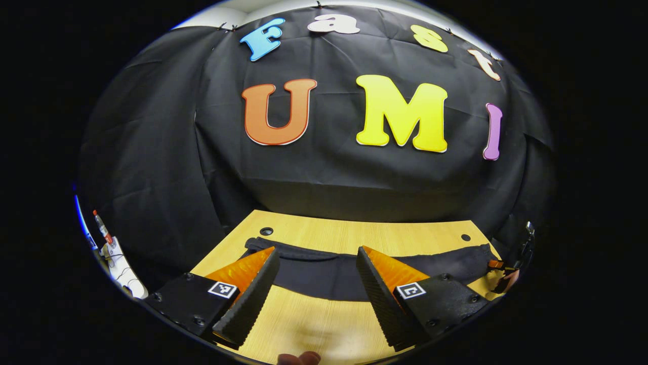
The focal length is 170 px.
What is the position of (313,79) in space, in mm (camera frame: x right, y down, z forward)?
(-36, -426, 454)

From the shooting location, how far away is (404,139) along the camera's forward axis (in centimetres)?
46.9

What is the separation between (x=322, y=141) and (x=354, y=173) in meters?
0.169

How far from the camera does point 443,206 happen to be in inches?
21.11

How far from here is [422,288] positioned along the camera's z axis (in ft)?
0.199

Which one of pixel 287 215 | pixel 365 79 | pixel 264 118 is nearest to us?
pixel 365 79

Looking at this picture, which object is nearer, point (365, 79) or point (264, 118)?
point (365, 79)

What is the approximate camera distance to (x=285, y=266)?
0.394 m

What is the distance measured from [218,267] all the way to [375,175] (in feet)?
2.020

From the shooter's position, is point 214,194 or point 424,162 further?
point 214,194

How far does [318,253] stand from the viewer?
451 millimetres

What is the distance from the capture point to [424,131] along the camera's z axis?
0.440m

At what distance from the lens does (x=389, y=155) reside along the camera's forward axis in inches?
19.76

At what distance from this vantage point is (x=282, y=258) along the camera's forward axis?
1.390ft

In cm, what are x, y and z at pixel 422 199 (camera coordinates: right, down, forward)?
(38.3, 5.8, 53.8)

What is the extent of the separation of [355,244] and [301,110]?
55.0cm

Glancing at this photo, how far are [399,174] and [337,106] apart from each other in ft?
1.105

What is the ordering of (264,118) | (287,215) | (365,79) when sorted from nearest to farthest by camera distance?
(365,79) → (264,118) → (287,215)

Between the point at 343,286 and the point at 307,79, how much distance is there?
28.73 inches

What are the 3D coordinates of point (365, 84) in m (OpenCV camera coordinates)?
(0.139, -0.385, 0.425)

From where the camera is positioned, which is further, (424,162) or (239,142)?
(239,142)

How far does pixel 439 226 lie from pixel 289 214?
0.675 metres

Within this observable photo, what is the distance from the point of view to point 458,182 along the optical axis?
47.7 cm
